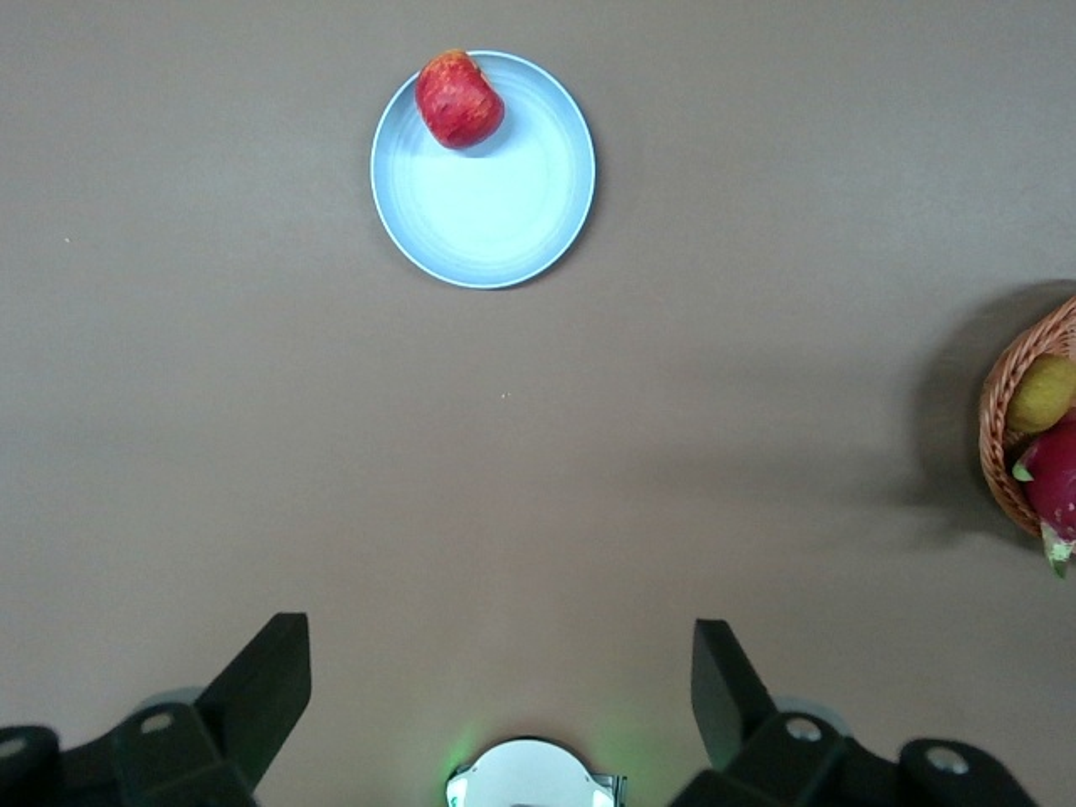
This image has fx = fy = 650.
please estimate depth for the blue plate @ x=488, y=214 593 mm
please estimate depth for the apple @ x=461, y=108 516 mm
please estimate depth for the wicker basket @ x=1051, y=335 532 mm
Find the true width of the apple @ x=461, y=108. 59 mm
